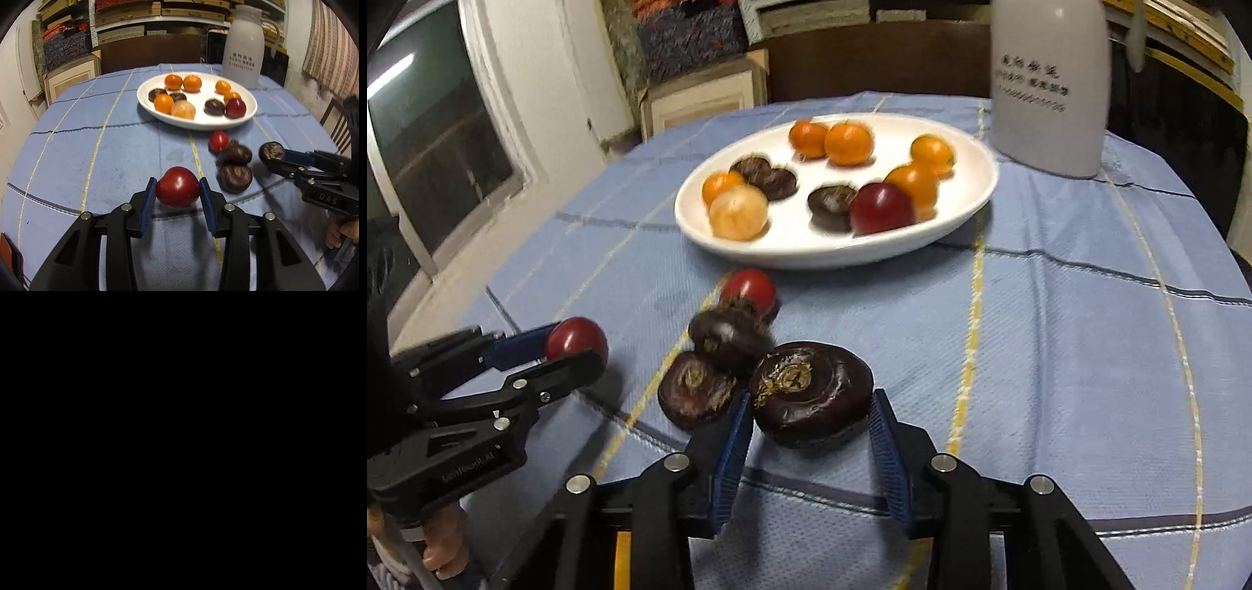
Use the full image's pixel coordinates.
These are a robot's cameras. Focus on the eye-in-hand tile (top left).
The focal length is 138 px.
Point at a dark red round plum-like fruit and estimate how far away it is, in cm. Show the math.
Pixel: (178, 187)
Edge pixels: (165, 205), (192, 172)
Span in the image = √((192 - 165)² + (205 - 172)²) = 43 px
Actual span ≈ 3.6 cm
Distance = focal length × actual span / span in the image = 138 × 3.6 / 43 = 11.6 cm
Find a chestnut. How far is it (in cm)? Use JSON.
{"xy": [271, 151], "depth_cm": 15.0}
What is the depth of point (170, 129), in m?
0.231
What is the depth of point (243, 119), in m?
0.197
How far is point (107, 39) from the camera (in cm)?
76.6
